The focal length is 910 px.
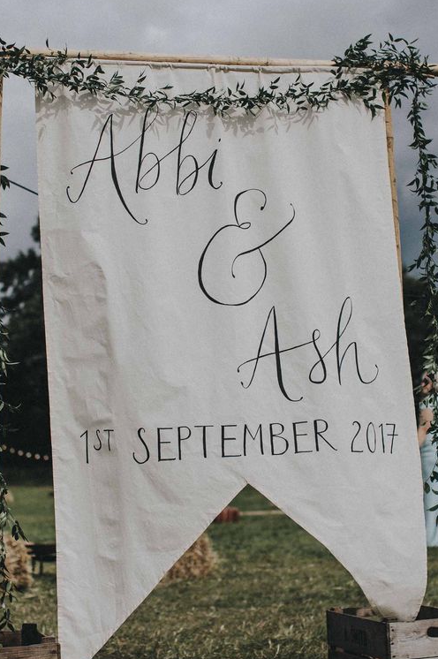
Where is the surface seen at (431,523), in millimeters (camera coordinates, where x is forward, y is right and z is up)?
(10944, 2509, -2284)

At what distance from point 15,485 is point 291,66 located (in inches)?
1167

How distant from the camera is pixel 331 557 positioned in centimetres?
1022

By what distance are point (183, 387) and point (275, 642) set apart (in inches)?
89.3

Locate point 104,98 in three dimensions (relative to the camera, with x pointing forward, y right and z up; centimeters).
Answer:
(450, -57, 115)

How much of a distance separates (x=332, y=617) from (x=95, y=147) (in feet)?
9.05

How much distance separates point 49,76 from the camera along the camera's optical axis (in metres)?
4.40

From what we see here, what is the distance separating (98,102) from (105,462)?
5.77 feet

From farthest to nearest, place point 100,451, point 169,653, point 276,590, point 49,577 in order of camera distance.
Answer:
point 49,577 > point 276,590 > point 169,653 > point 100,451

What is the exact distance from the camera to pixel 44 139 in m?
4.42

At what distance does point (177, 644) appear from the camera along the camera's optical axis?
5886 mm

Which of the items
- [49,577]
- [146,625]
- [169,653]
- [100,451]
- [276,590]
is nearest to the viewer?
[100,451]

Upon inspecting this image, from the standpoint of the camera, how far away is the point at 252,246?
15.0 ft

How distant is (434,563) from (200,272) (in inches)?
230

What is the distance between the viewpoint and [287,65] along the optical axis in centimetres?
473

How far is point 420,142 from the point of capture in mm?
4875

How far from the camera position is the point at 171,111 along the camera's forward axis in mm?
4583

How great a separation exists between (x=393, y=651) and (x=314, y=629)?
6.19ft

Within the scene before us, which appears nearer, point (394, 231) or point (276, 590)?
point (394, 231)

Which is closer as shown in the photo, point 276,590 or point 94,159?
point 94,159

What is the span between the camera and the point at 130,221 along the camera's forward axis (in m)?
4.44

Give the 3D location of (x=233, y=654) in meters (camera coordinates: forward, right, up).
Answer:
(5.51, 0.09, -1.91)

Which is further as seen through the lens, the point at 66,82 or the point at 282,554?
the point at 282,554
